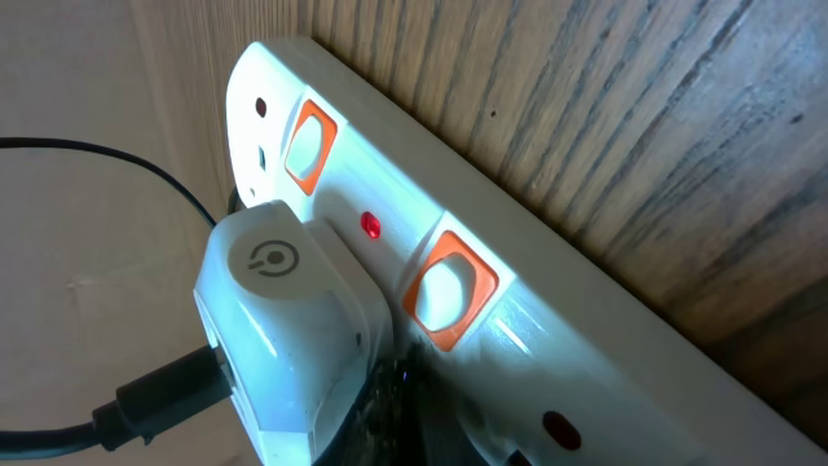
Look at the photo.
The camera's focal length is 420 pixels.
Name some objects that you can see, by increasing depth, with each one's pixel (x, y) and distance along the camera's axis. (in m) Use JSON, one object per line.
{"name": "white power strip", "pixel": [553, 360], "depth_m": 0.070}
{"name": "white plug adapter", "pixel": [299, 325], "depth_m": 0.077}
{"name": "black cable", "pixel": [152, 404], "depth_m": 0.080}

